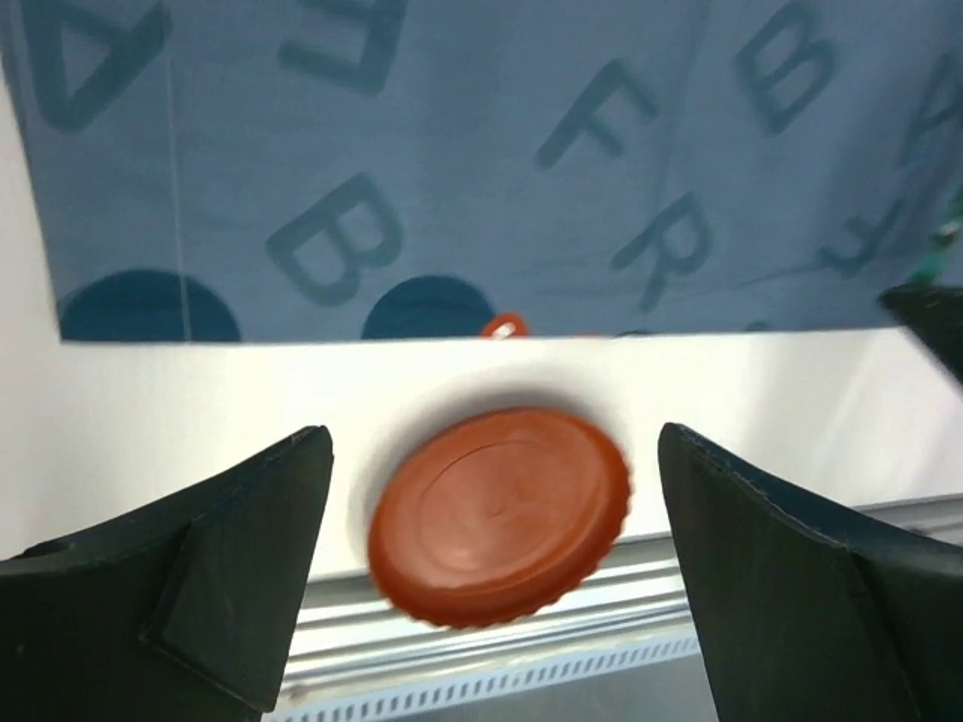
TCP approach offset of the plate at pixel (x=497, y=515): 88 millimetres.
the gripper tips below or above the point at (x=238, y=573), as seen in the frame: Above.
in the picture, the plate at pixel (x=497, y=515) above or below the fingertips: Below.
